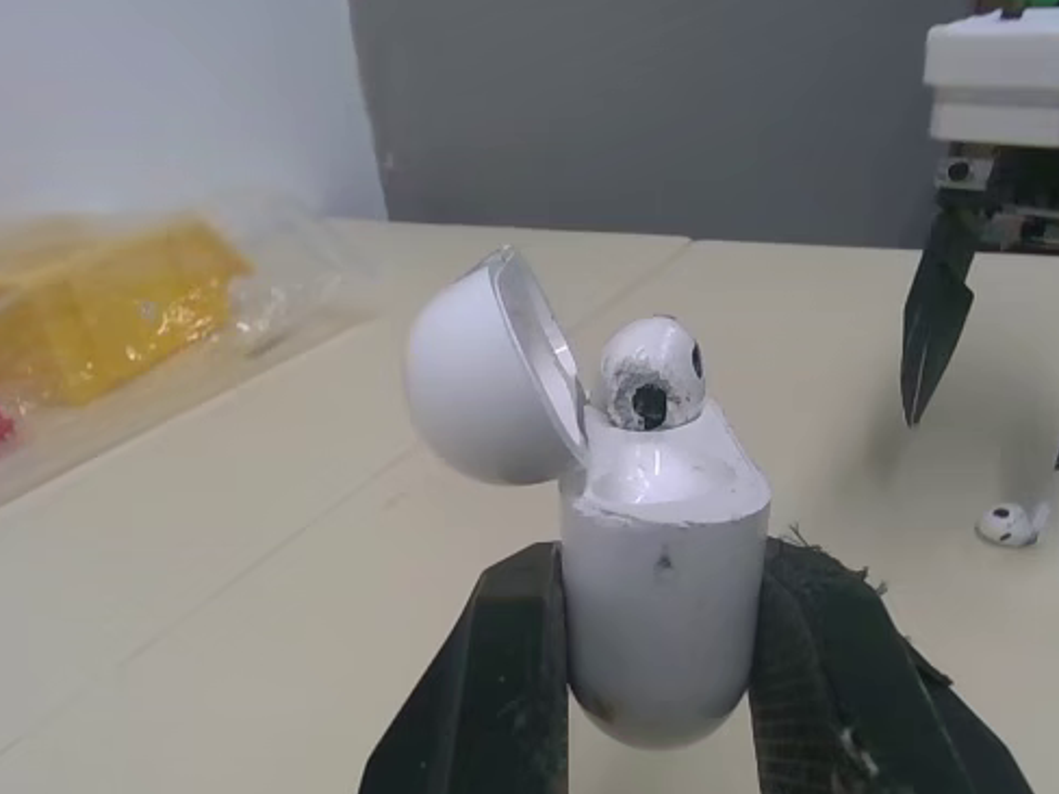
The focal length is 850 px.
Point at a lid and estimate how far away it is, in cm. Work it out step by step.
Location: (493, 393)
Edge pixels: (445, 290), (540, 480)
Size in the image = sqrt((540 - 445)**2 + (480 - 290)**2) = 212 px
True size ~ 2.0 cm
Distance = focal length * true size / size in the image = 850 * 2.0 / 212 = 8.0 cm
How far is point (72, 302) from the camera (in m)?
0.46
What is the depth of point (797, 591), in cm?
7.8
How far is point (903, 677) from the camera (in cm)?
6.6
